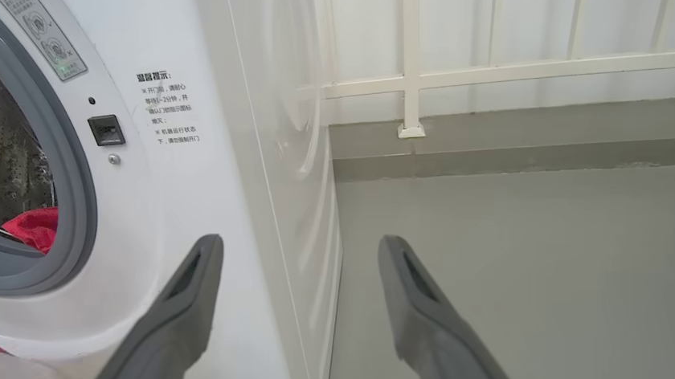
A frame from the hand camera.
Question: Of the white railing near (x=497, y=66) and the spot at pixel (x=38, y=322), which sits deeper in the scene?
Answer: The white railing near (x=497, y=66)

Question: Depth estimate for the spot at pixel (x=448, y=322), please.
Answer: Approx. 0.079 m

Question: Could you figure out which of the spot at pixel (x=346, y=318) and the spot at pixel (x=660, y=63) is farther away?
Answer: The spot at pixel (x=660, y=63)

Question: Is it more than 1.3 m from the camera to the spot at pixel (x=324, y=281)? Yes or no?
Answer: No

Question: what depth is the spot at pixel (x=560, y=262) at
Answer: Approx. 0.800 m

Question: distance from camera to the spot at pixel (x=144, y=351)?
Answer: Approx. 0.066 m

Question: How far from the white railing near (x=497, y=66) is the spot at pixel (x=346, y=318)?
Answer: Approx. 0.854 m

